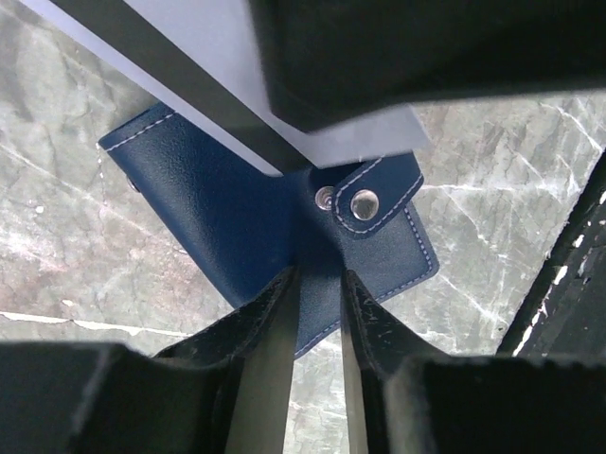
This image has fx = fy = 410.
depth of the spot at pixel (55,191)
Approx. 14.0 cm

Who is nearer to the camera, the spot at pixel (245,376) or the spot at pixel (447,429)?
The spot at pixel (447,429)

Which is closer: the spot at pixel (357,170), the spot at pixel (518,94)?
The spot at pixel (518,94)

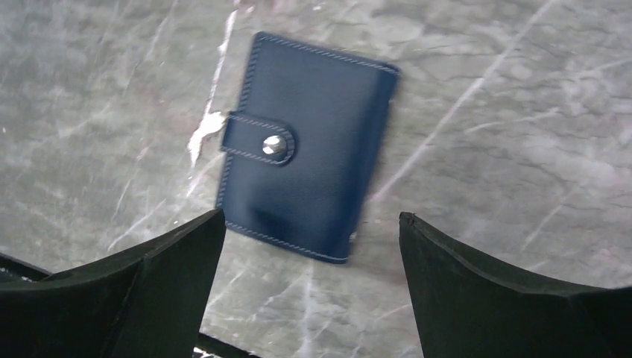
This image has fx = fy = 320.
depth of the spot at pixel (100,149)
Approx. 19.5 cm

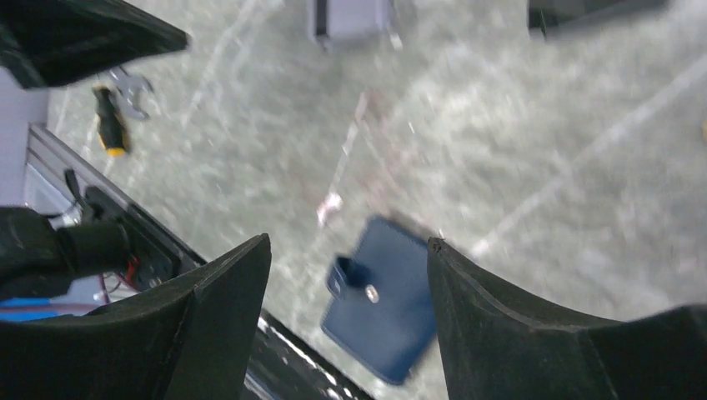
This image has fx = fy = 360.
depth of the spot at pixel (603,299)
Approx. 20.3 cm

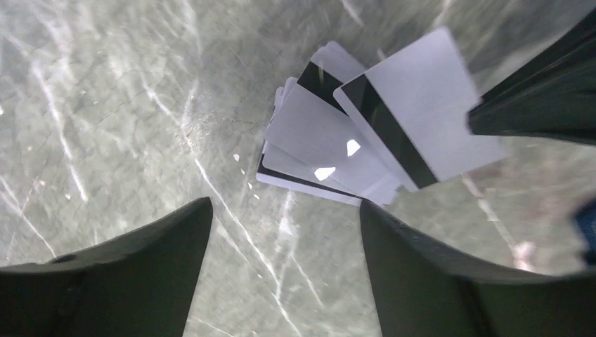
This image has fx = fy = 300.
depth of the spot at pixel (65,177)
Approx. 18.5 cm

